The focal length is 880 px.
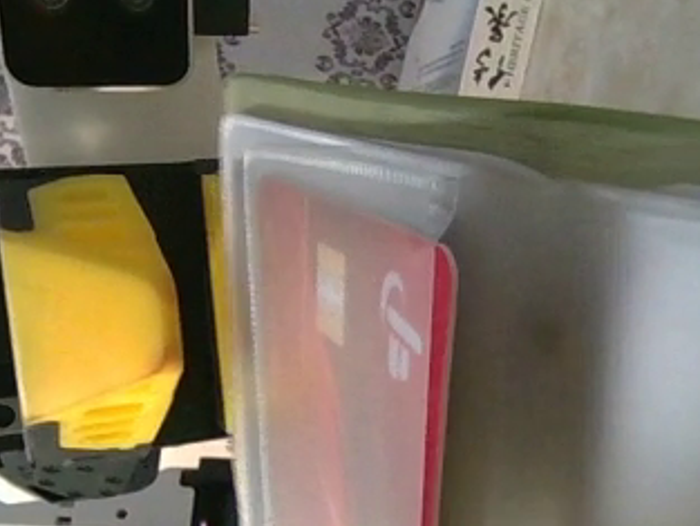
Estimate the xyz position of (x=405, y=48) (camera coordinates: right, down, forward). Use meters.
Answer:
(0.048, -0.177, 0.754)

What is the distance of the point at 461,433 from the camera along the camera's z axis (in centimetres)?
9.5

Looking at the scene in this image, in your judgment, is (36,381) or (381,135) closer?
(381,135)

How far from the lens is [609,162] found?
0.263 feet

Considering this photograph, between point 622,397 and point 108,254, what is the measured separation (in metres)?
0.101

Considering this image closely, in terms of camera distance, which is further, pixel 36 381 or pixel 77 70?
pixel 77 70

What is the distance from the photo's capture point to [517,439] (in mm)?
91

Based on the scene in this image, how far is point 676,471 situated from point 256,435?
0.075 meters

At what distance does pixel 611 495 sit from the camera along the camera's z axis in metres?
0.083

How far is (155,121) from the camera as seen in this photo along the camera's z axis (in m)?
0.220

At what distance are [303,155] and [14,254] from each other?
69 millimetres

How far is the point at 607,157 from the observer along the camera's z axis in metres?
0.080

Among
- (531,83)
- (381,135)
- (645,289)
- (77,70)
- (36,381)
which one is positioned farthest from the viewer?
(531,83)

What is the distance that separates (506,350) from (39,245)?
95 mm

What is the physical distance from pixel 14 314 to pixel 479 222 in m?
0.096

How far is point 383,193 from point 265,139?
2.5 centimetres

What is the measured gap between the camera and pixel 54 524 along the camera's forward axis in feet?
1.487

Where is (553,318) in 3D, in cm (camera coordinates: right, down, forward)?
(2.0, 0.6, 8.6)

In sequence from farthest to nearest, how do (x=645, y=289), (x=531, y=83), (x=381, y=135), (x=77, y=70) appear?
(x=531, y=83) → (x=77, y=70) → (x=381, y=135) → (x=645, y=289)

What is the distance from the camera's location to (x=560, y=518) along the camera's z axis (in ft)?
0.289

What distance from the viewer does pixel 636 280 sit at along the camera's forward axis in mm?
79

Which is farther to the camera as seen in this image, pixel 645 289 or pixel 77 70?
pixel 77 70

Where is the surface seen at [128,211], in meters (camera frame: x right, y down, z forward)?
(-0.042, -0.009, 0.175)
